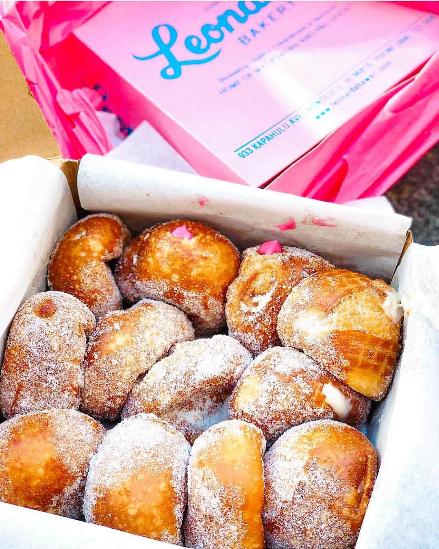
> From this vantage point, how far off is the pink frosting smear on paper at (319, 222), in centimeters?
60.9 centimeters.
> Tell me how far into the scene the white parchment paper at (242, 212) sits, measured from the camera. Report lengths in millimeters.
616 millimeters.
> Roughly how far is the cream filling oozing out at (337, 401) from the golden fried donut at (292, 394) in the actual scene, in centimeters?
3.1 centimeters.
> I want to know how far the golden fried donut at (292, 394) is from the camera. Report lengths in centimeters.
55.0 centimeters.
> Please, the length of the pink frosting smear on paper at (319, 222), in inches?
1.0 inches.
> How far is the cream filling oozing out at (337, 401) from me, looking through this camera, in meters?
0.555 meters.
